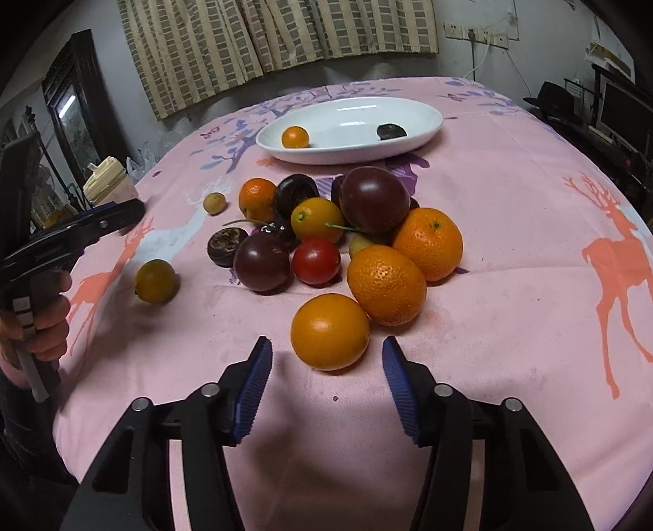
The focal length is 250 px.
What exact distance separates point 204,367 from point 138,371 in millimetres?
72

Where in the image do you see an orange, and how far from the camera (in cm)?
(329, 331), 10.8 cm

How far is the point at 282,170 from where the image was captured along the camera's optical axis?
280 mm

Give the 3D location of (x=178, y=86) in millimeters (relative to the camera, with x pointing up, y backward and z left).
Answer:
(945, -796, 738)

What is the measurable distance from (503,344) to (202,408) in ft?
0.47

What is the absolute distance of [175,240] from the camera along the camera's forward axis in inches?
9.70

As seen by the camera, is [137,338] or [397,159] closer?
[137,338]

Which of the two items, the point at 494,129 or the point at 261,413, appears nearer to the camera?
the point at 261,413

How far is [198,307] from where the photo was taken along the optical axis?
0.17 metres

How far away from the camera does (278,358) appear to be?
0.445 feet

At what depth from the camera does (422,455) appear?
0.09 meters

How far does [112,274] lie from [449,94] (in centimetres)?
74.8

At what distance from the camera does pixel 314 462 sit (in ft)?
0.31

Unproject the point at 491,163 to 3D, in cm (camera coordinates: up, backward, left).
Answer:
(12.8, -21.6, -18.3)

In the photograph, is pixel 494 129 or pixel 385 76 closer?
pixel 494 129

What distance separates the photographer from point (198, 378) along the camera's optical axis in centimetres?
13.8

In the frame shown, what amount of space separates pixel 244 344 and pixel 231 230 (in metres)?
0.10

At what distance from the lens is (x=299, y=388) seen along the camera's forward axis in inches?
4.81
